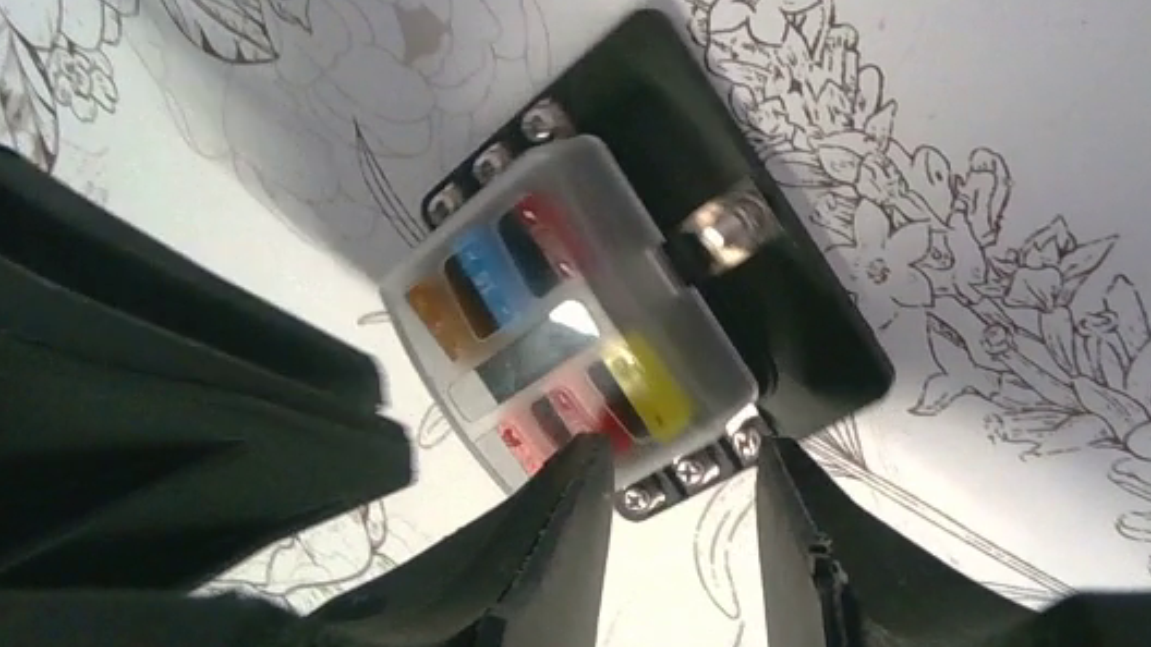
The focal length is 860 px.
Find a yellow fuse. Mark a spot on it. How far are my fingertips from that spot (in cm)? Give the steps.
Where the fingertips would meet: pixel (663, 455), depth ≈ 14.9 cm
Yellow fuse: pixel (641, 377), depth ≈ 14.8 cm
Forward = object depth − fingertip depth = 14.8 − 14.9 = -0.1 cm
Right of the fingertips ≈ -0.4 cm
Down from the fingertips ≈ -1.3 cm
Distance = √(forward² + right² + down²) = √((-0.1)² + (-0.4)² + (-1.3)²) = 1.4 cm
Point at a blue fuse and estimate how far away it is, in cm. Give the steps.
Pixel: (482, 260)
Edges: (459, 241), (525, 310)
Span in pixels = √((525 − 459)² + (310 − 241)²) = 95 px
Real span ≈ 1.8 cm
Depth = focal length × real span ÷ span in pixels = 860 × 1.8 ÷ 95 = 16.3 cm
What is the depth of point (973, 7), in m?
0.139
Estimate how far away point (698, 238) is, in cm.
15.7
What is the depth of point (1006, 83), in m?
0.141
